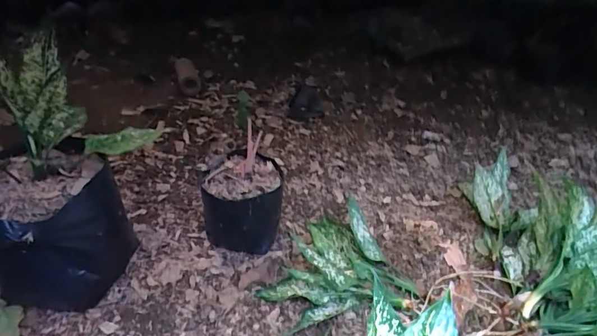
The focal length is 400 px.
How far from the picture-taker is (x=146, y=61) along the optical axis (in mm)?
1147

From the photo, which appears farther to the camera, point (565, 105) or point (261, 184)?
point (565, 105)

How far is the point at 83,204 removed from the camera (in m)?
0.460

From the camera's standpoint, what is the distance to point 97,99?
0.964 meters

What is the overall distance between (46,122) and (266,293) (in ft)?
1.176

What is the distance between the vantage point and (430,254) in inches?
25.50

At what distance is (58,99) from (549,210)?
2.274 feet

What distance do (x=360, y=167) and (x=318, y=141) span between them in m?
0.118

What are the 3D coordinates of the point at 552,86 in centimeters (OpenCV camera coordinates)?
(76.3, -24.4, 121.3)

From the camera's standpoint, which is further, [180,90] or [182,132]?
[180,90]

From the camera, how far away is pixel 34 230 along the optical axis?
42.2 cm

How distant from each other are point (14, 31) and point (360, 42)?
1097 millimetres

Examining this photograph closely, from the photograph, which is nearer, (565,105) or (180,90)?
(180,90)

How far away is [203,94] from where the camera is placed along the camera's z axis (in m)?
1.005

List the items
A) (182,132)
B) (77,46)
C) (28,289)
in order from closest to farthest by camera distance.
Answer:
(28,289) → (182,132) → (77,46)

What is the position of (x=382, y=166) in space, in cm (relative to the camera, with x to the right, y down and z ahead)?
(17.8, -0.4, 85.4)

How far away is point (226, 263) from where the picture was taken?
2.010 ft

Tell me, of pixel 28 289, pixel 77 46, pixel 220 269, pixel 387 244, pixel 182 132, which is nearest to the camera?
pixel 28 289

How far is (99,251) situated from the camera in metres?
0.479

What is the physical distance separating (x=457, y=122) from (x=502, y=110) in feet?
0.475

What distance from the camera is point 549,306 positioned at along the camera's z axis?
0.570 metres

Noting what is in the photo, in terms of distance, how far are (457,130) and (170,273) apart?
799 mm

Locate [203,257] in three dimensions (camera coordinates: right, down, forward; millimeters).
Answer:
(-145, 136, 618)
